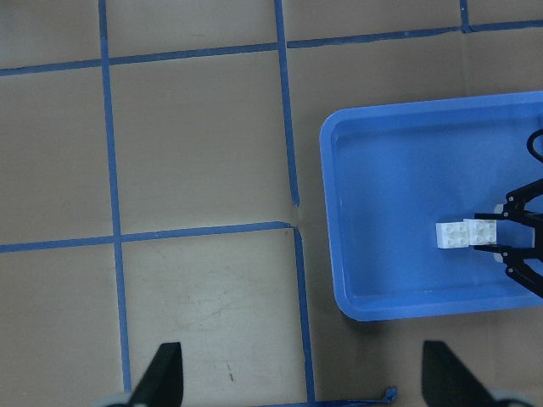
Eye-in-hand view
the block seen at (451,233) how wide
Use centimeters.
3.7 centimeters
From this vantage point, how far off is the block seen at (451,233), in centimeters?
49.7 centimeters
